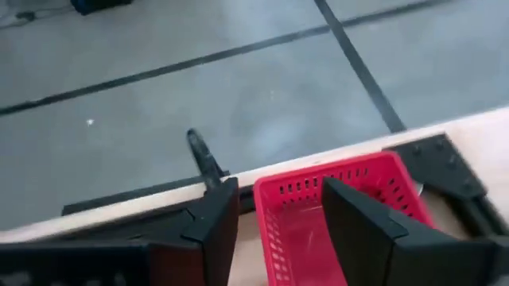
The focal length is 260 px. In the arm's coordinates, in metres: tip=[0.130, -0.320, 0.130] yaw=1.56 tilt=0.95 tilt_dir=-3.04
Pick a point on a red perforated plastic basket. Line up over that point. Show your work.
Red perforated plastic basket: pixel (306, 235)
Spot straight below the gripper: (298, 250)
Offset right in the image ~ 0.008 m
Offset up in the image ~ 0.012 m
Image right, in the arm's axes = (cos(yaw), sin(yaw)) = (cos(1.56), sin(1.56)) = (0.011, 1.000)
Image up, in the arm's axes = (-sin(yaw), cos(yaw)) = (-1.000, 0.011)
Move = offset right * image right + offset up * image up = 0.008 * (0.011, 1.000) + 0.012 * (-1.000, 0.011) = (-0.012, 0.008) m
Target = tip + move = (0.130, -0.320) + (-0.012, 0.008) = (0.118, -0.312) m
Distance to move = sqrt((-0.012)**2 + 0.008**2) = 0.014 m
Lined up before the move (within 0.02 m)? 0.014 < 0.02, so yes
